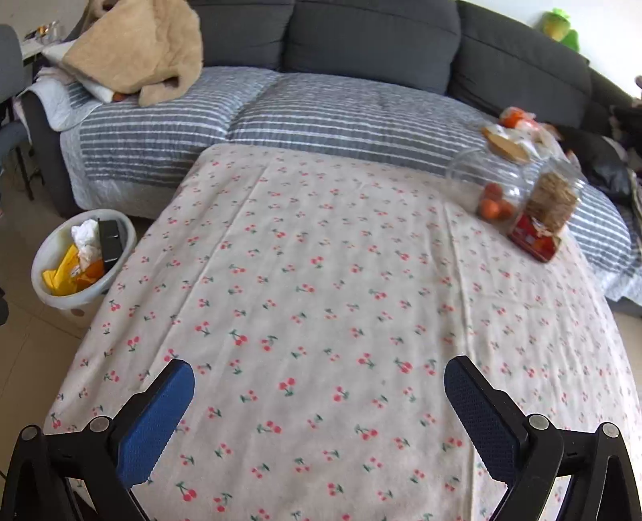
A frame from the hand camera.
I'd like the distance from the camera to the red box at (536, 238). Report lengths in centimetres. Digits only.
37.1
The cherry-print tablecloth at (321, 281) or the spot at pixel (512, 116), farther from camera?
spot at pixel (512, 116)
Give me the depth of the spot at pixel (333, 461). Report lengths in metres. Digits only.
0.192
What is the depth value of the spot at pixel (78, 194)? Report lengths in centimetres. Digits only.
63.2
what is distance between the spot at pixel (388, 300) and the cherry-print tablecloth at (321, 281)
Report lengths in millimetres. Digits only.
75
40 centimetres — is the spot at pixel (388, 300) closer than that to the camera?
yes
